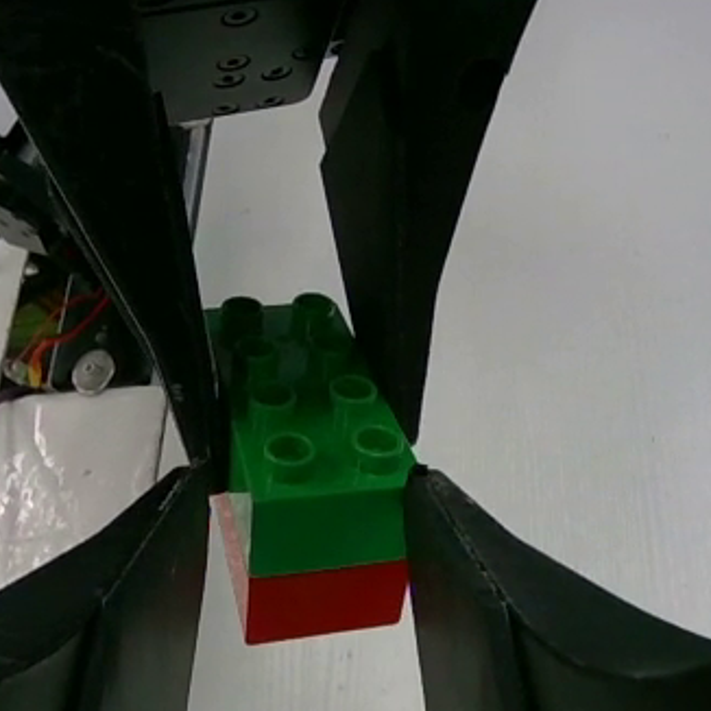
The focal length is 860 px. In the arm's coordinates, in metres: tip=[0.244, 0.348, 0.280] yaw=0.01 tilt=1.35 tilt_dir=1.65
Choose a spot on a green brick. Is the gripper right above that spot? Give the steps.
Green brick: pixel (319, 454)
Where the gripper would land: (304, 485)
Error right in the image ≈ 0.001 m
Error up in the image ≈ 0.008 m
Image right, in the arm's axes = (cos(yaw), sin(yaw)) = (cos(0.01), sin(0.01)) = (1.000, 0.010)
Image up, in the arm's axes = (-sin(yaw), cos(yaw)) = (-0.010, 1.000)
Move = error right × image right + error up × image up = 0.001 × (1.000, 0.010) + 0.008 × (-0.010, 1.000) = (0.001, 0.008) m
New position = tip + move = (0.244, 0.348) + (0.001, 0.008) = (0.245, 0.356) m
Length of the move = √(0.001² + 0.008²) = 0.008 m
Lined up (within 0.02 m)? 0.008 < 0.02, so yes
